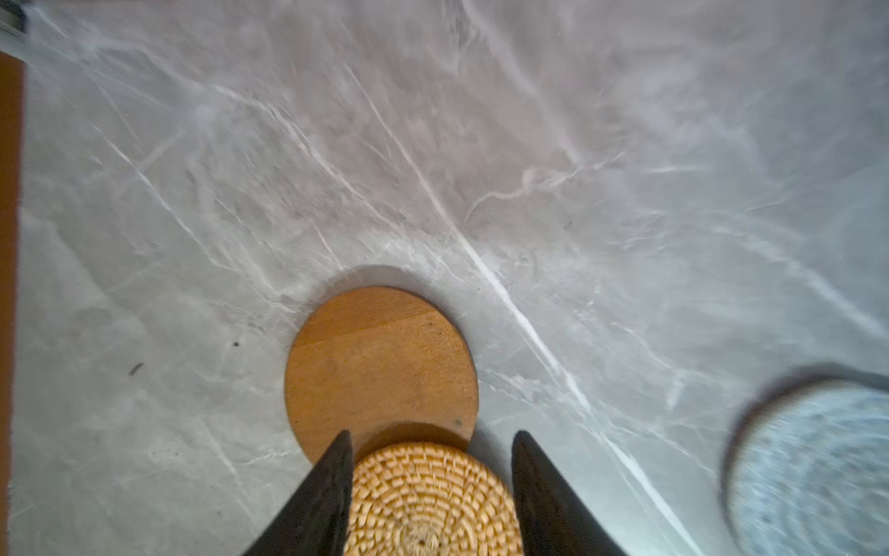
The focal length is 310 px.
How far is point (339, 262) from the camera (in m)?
0.18
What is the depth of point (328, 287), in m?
0.19
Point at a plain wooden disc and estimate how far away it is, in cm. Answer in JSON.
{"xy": [381, 371], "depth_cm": 17.0}
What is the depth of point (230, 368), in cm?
19.8
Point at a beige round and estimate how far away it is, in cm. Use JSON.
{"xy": [430, 502], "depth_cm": 16.3}
